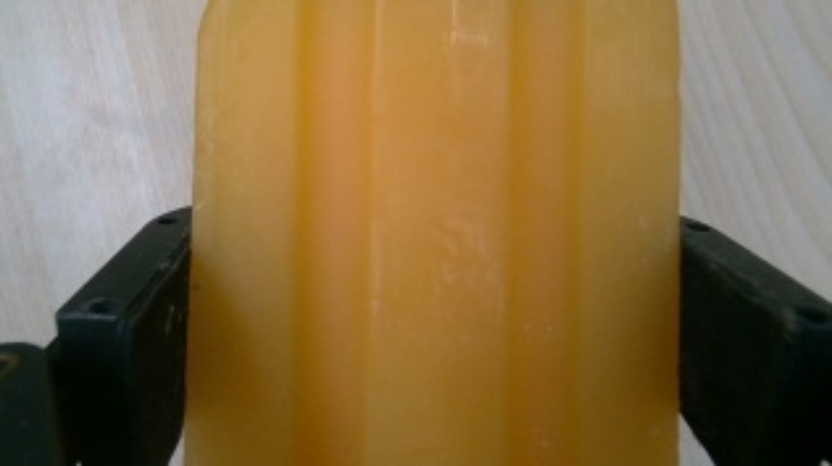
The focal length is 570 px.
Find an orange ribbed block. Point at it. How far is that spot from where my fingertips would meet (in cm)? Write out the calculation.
Where the fingertips would meet: pixel (409, 238), depth: about 11.2 cm
Orange ribbed block: pixel (438, 264), depth: about 7.7 cm
Ahead = object depth - fingertip depth = 7.7 - 11.2 = -3.5 cm
Right of the fingertips: about 0.1 cm
Down from the fingertips: about 0.1 cm
Distance = sqrt(ahead^2 + right^2 + down^2) = sqrt((-3.5)^2 + 0.1^2 + 0.1^2) = 3.5 cm
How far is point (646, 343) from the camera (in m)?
0.078
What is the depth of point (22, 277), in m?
0.176
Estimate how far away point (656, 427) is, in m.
0.078
